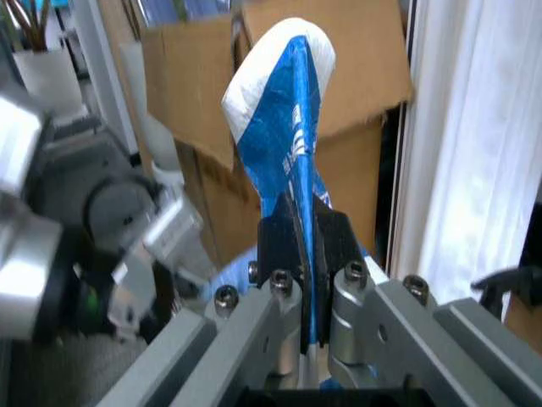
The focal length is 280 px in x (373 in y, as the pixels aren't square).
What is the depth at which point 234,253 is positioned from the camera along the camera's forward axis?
727mm

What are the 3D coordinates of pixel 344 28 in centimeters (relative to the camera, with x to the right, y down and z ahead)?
(13.6, -23.7, 48.5)

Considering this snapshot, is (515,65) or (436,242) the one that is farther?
(436,242)

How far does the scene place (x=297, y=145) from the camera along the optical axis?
0.399 feet

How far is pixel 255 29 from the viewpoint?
1.317 ft

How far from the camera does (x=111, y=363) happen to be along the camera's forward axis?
2.415 ft

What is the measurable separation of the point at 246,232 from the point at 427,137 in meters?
0.402

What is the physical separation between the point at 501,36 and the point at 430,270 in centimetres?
33.7

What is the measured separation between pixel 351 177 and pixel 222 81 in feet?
1.116

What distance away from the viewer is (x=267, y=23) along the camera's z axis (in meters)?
0.410

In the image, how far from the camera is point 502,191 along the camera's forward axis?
0.491 metres

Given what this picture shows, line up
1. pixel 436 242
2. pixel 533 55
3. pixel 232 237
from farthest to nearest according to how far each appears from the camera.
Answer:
pixel 232 237 → pixel 436 242 → pixel 533 55

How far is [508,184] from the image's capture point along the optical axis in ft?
1.587

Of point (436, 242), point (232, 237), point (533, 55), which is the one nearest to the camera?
point (533, 55)

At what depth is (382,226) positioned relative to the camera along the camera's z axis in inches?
29.68

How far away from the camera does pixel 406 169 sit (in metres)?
0.605

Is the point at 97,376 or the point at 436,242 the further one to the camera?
the point at 97,376

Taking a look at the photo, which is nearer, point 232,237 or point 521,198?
point 521,198

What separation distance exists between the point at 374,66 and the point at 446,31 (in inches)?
4.80

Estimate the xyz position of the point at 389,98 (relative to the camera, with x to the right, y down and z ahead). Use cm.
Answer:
(23.6, -15.6, 52.8)

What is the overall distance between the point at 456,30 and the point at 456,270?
35.2cm

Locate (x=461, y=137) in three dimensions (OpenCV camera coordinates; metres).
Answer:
(0.349, -0.093, 0.488)

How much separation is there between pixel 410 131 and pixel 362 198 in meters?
0.160
